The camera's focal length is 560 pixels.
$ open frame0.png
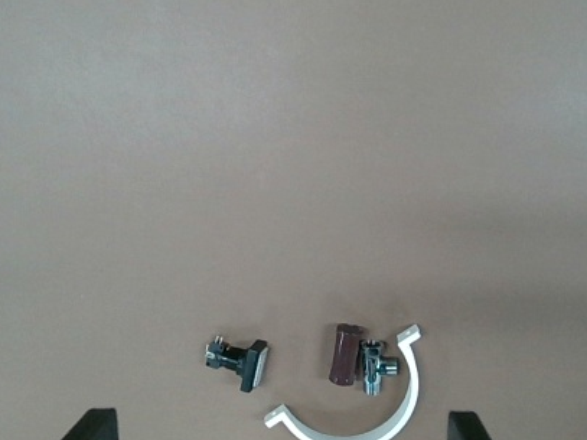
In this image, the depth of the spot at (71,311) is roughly 0.635 m.
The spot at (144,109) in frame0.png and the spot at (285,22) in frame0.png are 0.171 m apart.
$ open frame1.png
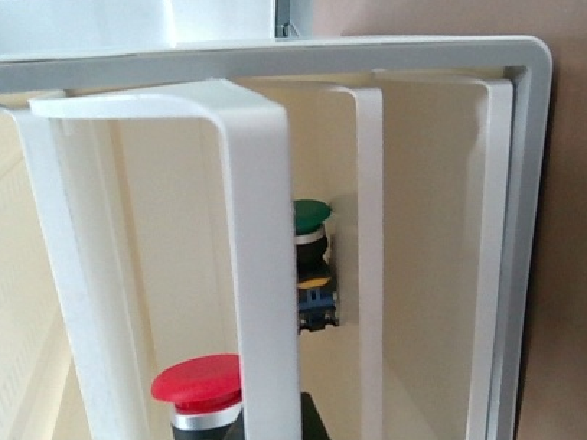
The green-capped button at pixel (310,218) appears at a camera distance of 0.332 m.
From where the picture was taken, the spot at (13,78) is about 0.202 m away.
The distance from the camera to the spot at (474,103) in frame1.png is 0.274 m.
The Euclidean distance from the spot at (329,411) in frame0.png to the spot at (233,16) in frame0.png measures 0.441 m.
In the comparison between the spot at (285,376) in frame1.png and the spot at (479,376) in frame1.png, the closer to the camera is the spot at (285,376) in frame1.png.
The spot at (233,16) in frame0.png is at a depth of 0.576 m.
